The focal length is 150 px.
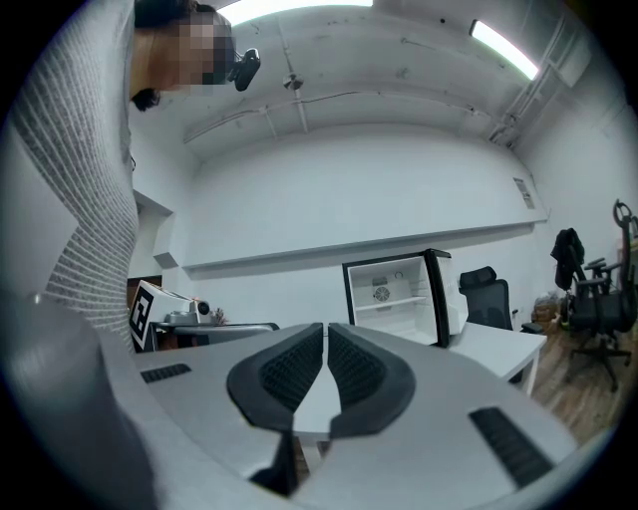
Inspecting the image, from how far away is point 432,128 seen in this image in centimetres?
145.7

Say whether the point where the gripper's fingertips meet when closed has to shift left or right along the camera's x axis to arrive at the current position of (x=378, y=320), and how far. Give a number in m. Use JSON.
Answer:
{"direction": "right", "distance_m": 0.333}

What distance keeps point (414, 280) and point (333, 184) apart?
1124 mm

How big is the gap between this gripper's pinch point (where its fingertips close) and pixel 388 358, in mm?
63

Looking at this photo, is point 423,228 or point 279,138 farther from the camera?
point 279,138

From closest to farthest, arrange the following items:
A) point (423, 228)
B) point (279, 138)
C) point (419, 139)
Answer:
1. point (423, 228)
2. point (419, 139)
3. point (279, 138)

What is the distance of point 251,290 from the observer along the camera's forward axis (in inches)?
55.98

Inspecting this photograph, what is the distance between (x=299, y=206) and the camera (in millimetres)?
1400

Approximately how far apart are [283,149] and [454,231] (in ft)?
6.982

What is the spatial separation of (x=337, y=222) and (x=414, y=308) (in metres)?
0.892

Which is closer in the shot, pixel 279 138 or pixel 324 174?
pixel 324 174

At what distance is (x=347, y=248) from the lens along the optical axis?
136.6 centimetres

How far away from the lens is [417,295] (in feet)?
2.339

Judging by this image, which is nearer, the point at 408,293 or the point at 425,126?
the point at 408,293

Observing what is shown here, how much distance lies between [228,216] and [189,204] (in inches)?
38.13

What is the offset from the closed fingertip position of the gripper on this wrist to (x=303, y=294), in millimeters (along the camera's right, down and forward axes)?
(-155, 349, 1228)

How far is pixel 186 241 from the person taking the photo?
1575 mm

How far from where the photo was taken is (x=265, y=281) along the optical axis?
142.3cm

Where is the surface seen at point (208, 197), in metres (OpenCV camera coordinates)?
(-1.509, -0.710, 1.678)

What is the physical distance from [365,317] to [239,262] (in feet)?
4.509

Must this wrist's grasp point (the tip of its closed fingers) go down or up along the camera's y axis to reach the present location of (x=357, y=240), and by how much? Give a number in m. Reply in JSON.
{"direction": "up", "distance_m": 0.137}

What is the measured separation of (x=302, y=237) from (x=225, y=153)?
202.1 centimetres

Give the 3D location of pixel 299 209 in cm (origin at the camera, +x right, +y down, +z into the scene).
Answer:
(-20.7, -39.0, 139.2)

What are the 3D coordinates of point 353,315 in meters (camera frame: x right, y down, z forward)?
(0.141, 0.285, 0.621)

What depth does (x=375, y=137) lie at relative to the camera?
1505 mm

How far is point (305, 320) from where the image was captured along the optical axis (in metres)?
1.273

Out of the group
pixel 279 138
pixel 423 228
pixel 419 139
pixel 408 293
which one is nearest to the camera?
pixel 408 293
